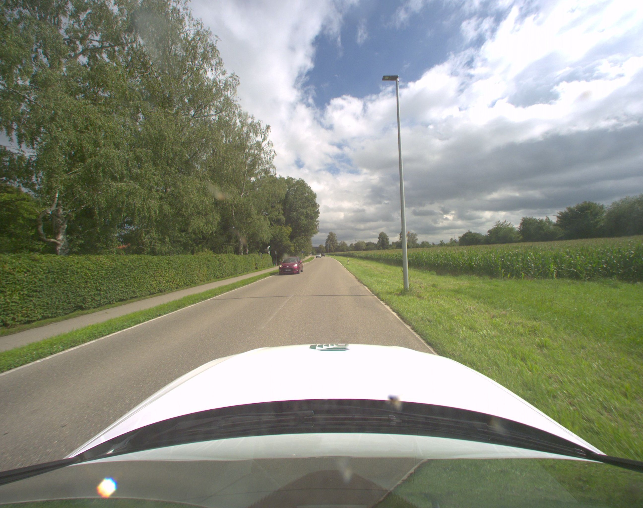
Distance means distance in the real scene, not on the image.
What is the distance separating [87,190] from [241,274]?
1776cm

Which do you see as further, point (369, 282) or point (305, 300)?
point (369, 282)

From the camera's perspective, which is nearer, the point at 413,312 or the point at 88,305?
the point at 413,312

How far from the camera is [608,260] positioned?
1282 cm

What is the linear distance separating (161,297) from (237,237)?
878 inches

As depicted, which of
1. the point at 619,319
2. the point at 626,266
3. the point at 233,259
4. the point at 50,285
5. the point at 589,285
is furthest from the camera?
the point at 233,259

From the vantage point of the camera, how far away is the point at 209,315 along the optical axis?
21.2ft

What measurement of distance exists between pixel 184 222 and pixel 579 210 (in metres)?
84.6

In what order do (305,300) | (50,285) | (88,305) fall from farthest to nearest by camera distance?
(88,305)
(50,285)
(305,300)

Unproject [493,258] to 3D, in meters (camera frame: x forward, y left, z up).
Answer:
(14.03, -9.74, -0.36)

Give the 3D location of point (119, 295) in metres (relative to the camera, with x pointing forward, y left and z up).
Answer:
(11.80, 10.15, -2.09)

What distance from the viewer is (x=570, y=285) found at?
10.6 m

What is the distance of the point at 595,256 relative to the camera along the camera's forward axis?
12.9 meters

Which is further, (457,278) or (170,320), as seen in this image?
(457,278)

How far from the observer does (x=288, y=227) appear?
50896 mm

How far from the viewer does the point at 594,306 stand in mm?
6226

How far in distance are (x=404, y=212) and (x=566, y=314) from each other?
5107mm

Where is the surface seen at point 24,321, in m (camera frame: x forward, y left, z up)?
(8.19, 10.27, -2.32)

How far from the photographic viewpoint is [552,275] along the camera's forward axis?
12.8 meters

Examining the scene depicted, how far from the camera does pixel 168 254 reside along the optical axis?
18.2 meters

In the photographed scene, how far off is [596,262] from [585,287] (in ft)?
20.4

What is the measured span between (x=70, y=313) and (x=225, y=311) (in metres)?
8.82

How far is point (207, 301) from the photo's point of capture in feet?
28.8
